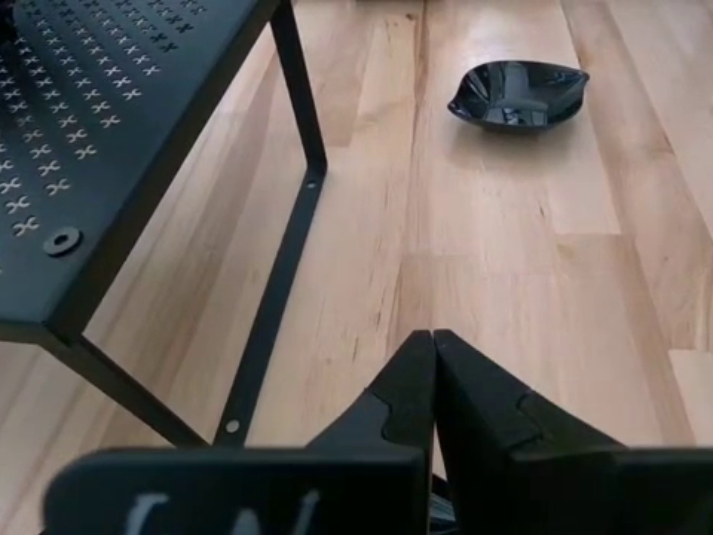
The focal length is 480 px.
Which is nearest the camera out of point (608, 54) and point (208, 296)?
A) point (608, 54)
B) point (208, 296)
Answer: B
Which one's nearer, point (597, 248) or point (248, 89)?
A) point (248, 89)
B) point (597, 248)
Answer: B
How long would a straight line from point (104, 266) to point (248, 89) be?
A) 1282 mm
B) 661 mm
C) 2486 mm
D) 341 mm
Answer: D
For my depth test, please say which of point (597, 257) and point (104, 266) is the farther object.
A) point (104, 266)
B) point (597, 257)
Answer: B
